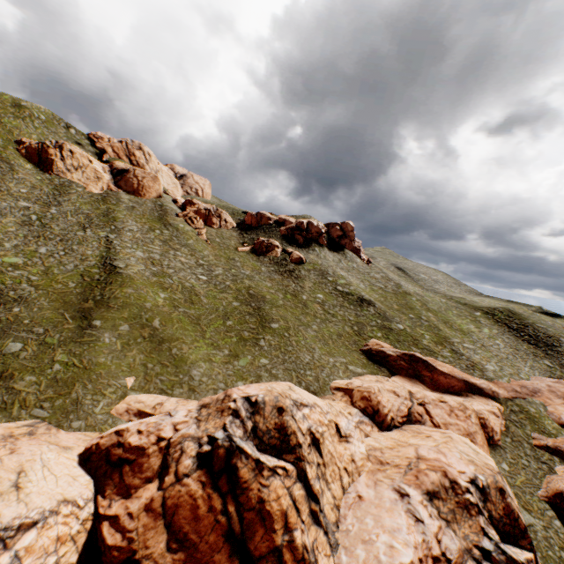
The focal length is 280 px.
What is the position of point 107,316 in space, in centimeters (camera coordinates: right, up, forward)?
(-1921, -384, 3112)

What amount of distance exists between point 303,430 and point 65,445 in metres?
15.9

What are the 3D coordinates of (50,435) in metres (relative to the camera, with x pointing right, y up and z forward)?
(-15.91, -10.57, 19.39)

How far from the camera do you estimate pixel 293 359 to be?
3412cm

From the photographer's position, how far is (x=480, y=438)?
29641 millimetres

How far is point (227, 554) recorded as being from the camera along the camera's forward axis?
15.3m

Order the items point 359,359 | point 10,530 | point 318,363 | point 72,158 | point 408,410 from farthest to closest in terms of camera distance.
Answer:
point 72,158
point 359,359
point 318,363
point 408,410
point 10,530

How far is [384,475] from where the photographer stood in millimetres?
21938

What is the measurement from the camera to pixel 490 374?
137ft

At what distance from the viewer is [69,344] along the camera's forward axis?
26.8 meters

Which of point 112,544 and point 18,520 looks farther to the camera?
point 112,544

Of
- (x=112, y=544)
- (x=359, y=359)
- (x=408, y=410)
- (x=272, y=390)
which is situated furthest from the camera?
(x=359, y=359)

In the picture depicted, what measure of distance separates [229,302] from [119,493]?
27303 millimetres

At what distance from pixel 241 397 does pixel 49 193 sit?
5007 centimetres

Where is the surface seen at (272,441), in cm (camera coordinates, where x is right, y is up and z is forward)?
(-64, -1099, 1948)

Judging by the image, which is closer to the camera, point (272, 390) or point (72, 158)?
point (272, 390)

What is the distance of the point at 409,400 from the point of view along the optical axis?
30375 millimetres

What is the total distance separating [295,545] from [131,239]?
44419 millimetres

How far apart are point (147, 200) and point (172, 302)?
32.9 meters

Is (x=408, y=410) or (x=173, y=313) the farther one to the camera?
(x=173, y=313)

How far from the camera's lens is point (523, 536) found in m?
19.7

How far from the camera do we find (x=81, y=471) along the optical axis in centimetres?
1669

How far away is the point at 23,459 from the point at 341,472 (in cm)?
2003
